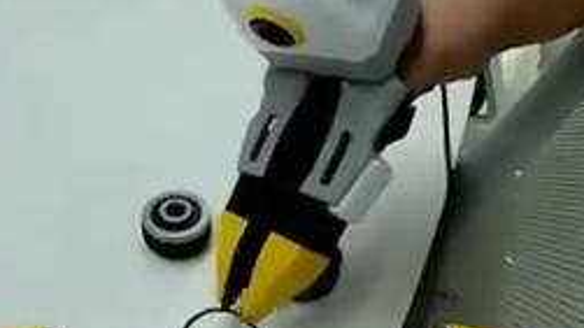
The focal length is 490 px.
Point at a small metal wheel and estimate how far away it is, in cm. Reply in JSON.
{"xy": [175, 217], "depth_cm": 28.6}
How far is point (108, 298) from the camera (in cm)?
25.4
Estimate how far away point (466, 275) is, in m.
0.289
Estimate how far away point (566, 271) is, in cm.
20.9
